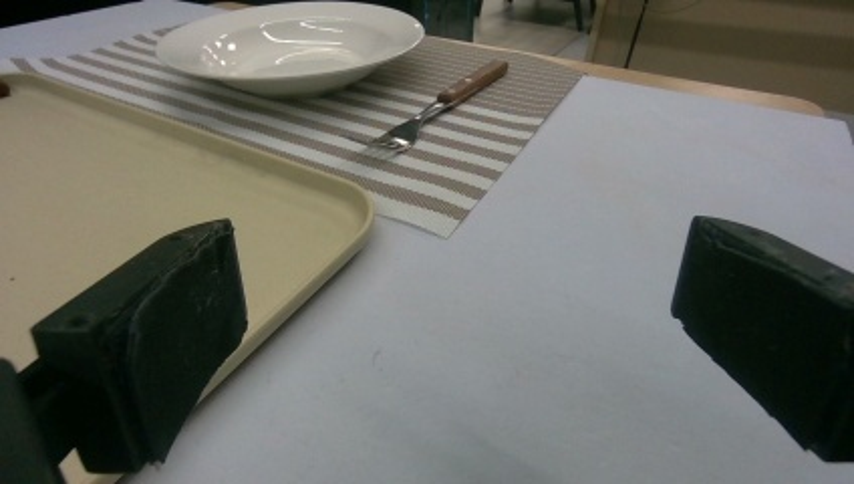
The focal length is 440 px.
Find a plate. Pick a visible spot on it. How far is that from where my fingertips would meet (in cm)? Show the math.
Where the fingertips would meet: pixel (461, 267), depth ≈ 11.2 cm
Plate: pixel (287, 49), depth ≈ 41.1 cm
Forward = object depth - fingertip depth = 41.1 - 11.2 = 29.9 cm
Right of the fingertips ≈ -14.0 cm
Down from the fingertips ≈ -18.8 cm
Distance = sqrt(forward^2 + right^2 + down^2) = sqrt(29.9^2 + (-14.0)^2 + (-18.8)^2) = 38.0 cm
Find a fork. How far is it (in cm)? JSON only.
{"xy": [399, 138], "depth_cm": 29.1}
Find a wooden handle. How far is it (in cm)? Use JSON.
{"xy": [490, 73], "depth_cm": 36.6}
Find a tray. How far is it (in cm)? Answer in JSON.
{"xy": [117, 176], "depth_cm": 25.3}
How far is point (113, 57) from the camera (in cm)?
42.2
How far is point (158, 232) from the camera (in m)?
0.214
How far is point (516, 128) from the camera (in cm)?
30.9
